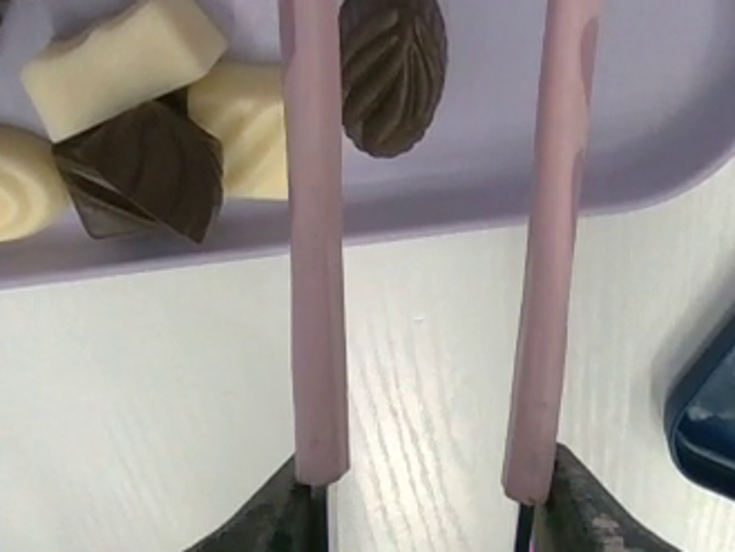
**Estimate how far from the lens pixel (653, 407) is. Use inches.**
10.2 in

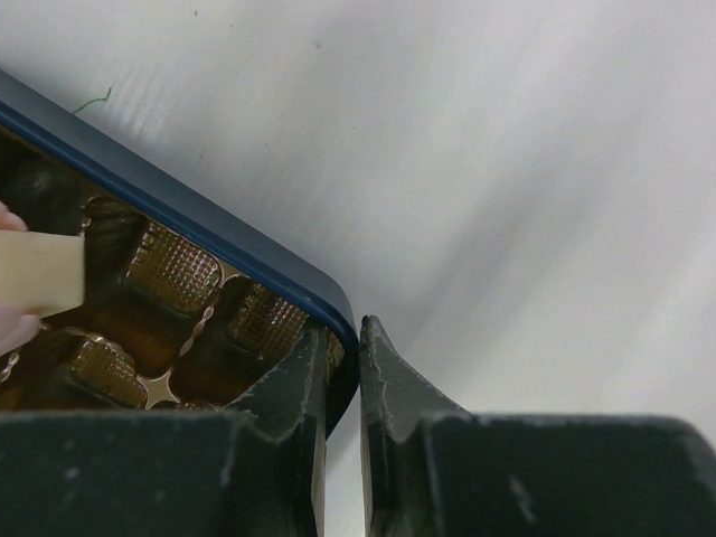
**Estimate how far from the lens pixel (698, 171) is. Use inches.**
7.5 in

